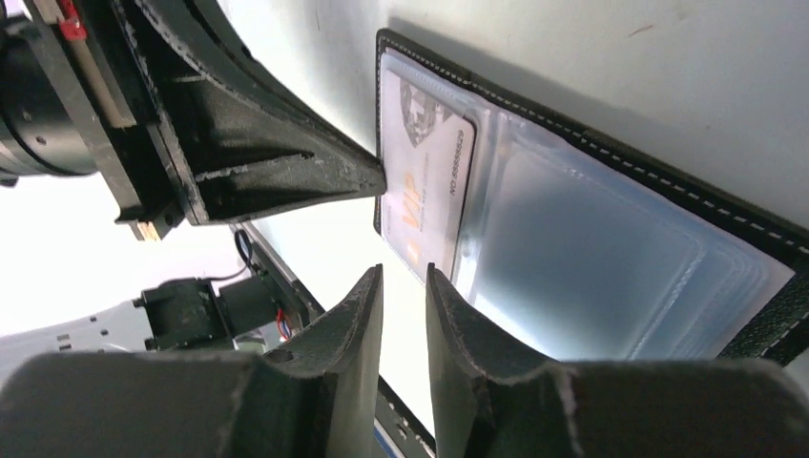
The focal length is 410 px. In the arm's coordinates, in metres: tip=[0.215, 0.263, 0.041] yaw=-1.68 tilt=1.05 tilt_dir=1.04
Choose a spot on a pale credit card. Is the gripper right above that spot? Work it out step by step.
Pale credit card: pixel (425, 133)
Going straight down, the gripper lands at: (456, 255)
Error right in the image: about -0.021 m
Error up in the image: about 0.044 m
Image right, in the arm's axes = (cos(yaw), sin(yaw)) = (cos(-1.68), sin(-1.68)) = (-0.109, -0.994)
Image up, in the arm's axes = (-sin(yaw), cos(yaw)) = (0.994, -0.109)
Move = error right * image right + error up * image up = -0.021 * (-0.109, -0.994) + 0.044 * (0.994, -0.109) = (0.046, 0.016) m
Target = tip + move = (0.215, 0.263) + (0.046, 0.016) = (0.261, 0.279) m
Distance to move = sqrt(0.046^2 + 0.016^2) = 0.049 m
Lined up (within 0.02 m)? 0.049 >= 0.02, so no
